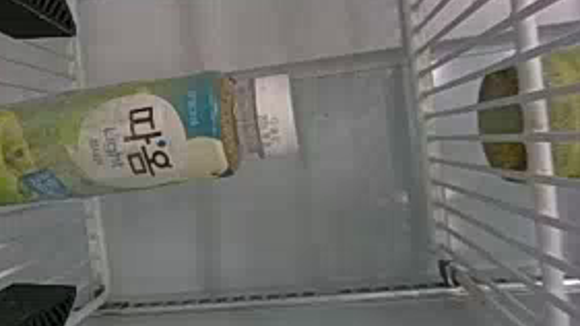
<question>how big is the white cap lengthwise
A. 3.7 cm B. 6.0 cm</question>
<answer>A. 3.7 cm</answer>
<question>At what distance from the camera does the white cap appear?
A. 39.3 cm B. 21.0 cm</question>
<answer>B. 21.0 cm</answer>
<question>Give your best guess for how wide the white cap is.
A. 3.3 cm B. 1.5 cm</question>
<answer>B. 1.5 cm</answer>
